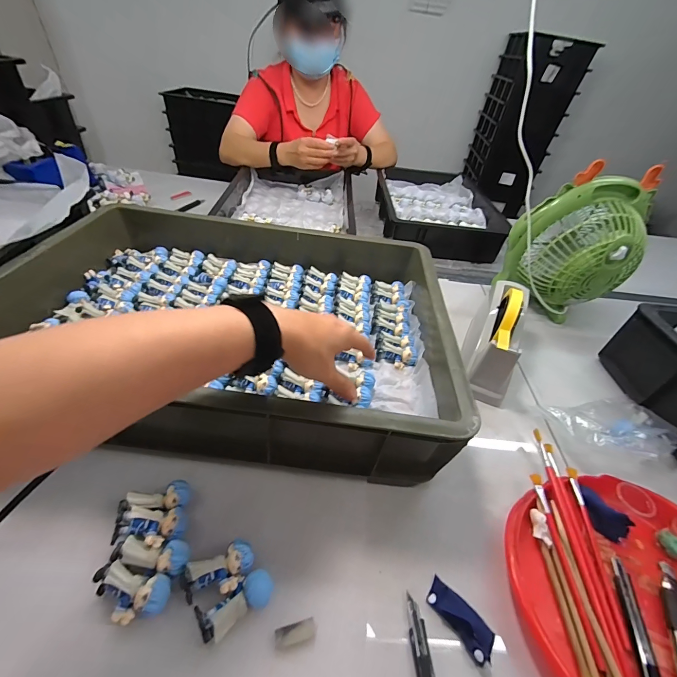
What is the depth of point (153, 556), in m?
0.289
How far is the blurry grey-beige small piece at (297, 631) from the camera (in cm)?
28.3
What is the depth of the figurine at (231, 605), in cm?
28.5
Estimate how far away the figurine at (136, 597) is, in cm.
28.1
